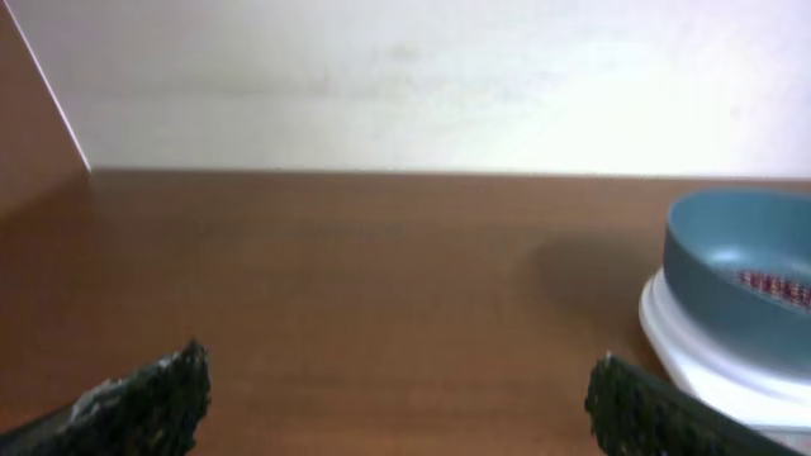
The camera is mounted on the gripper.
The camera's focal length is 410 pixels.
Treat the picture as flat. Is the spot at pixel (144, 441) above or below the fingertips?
Below

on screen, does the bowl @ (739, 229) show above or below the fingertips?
Above

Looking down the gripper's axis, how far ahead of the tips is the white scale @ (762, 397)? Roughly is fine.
0.12 meters

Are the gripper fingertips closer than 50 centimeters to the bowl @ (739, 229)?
Yep

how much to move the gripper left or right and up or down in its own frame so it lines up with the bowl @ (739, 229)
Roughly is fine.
Right 0.28 meters, down 0.08 meters

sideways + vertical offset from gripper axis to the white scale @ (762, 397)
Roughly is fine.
Right 0.23 meters, down 0.14 meters

